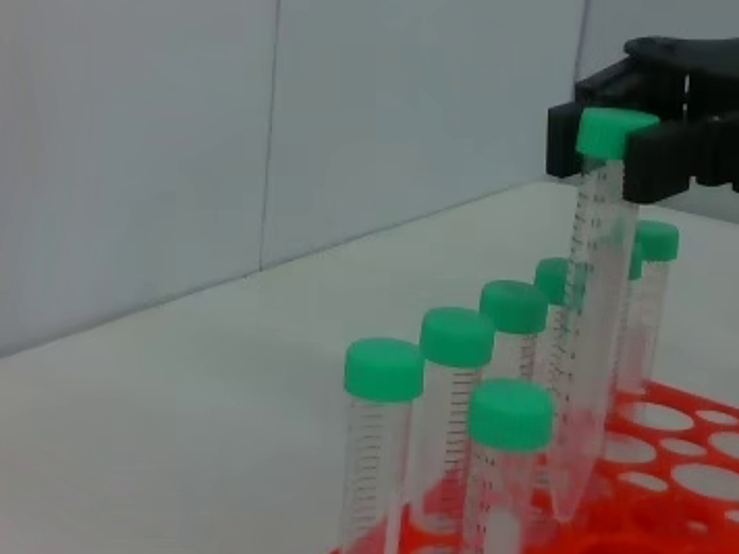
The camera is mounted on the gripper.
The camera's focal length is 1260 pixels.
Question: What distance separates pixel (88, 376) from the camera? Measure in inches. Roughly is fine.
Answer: Somewhere near 23in.

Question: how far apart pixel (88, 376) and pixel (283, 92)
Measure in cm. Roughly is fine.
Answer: That's roughly 22cm.

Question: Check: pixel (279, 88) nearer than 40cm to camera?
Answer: No

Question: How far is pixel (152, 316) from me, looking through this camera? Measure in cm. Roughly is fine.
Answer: Somewhere near 66cm.

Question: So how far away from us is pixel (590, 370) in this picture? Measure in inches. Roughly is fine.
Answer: About 16in.

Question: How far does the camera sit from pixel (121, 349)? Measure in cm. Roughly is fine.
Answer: Looks like 61cm.

